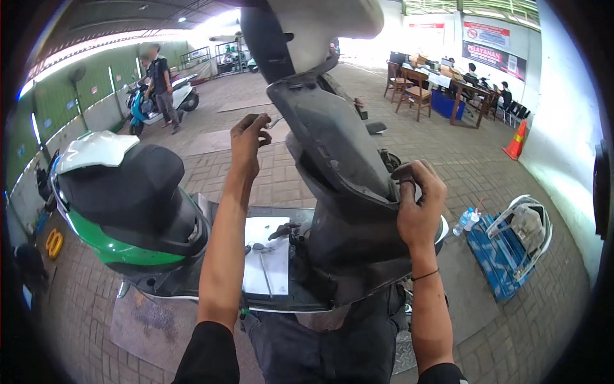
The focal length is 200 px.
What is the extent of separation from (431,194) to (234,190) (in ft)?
1.02

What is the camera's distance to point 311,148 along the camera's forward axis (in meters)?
0.20

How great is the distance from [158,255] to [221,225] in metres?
0.37

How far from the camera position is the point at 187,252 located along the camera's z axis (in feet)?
1.72

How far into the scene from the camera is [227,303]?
0.27 meters

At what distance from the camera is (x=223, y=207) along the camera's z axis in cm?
31.7

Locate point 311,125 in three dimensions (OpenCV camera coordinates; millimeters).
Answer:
(3, -71, 209)

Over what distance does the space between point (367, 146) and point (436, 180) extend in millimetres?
107

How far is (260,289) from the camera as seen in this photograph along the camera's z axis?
497 millimetres

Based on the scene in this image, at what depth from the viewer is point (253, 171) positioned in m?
0.36

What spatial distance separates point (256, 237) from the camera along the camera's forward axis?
0.63m

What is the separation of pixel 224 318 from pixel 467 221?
1377 millimetres

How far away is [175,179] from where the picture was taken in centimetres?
49.7

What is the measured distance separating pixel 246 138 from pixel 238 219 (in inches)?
5.78

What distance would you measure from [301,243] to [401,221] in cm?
46.6

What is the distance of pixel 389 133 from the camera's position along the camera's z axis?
2127 mm

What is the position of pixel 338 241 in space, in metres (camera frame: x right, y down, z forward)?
(0.071, 0.120, 0.452)

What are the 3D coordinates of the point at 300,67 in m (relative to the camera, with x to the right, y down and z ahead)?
(-0.012, -0.176, 0.243)
